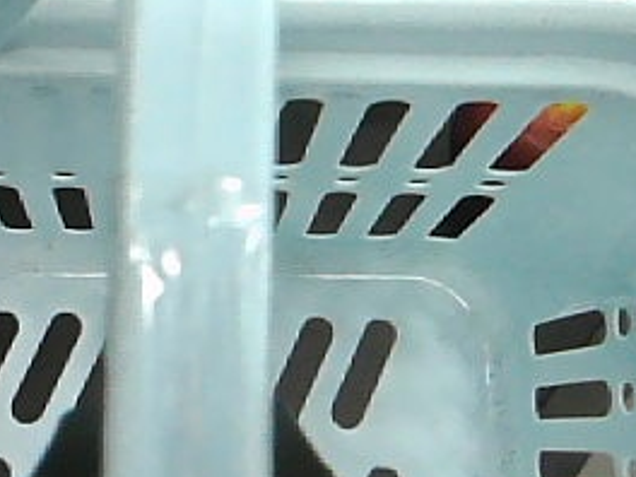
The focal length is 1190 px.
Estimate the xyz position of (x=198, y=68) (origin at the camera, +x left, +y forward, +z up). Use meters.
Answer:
(0.010, 0.095, 0.014)

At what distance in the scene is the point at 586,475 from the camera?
30.8 cm

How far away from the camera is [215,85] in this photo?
3.75 inches

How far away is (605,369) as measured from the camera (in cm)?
28.9

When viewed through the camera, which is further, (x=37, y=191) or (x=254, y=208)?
(x=37, y=191)

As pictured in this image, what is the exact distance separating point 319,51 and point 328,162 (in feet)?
0.173

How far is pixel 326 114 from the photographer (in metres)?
0.238

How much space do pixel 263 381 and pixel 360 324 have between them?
0.254 meters

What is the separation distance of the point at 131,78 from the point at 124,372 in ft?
0.077

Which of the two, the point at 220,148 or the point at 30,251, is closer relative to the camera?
the point at 220,148

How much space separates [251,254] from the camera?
0.304 ft

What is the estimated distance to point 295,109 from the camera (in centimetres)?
25.6

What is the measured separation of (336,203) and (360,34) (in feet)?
0.334

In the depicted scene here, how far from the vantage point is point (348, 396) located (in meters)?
0.338

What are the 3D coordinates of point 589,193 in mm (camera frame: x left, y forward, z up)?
(-57, 264, 10)

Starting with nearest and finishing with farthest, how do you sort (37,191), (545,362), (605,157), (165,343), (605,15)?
(165,343)
(605,15)
(605,157)
(37,191)
(545,362)

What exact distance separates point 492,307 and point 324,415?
0.055m

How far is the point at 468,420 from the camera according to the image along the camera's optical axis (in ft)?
1.111

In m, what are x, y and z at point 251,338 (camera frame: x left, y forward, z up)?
(0.005, 0.091, -0.008)

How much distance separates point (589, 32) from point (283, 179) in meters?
0.086

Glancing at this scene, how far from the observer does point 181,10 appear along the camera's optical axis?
9.6 centimetres

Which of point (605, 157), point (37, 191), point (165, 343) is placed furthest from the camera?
point (37, 191)
